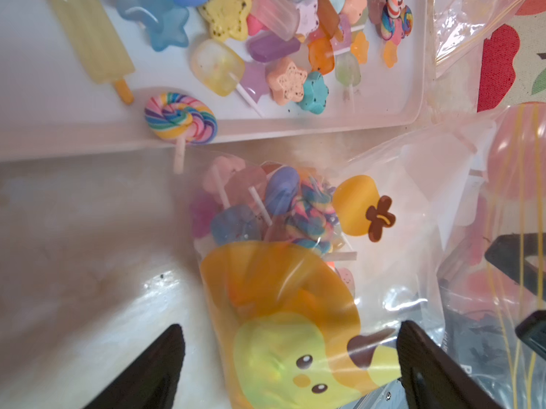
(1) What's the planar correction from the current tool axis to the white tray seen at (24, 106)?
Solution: 8.4 cm to the left and 7.6 cm up
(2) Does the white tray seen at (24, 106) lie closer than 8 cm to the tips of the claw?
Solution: nope
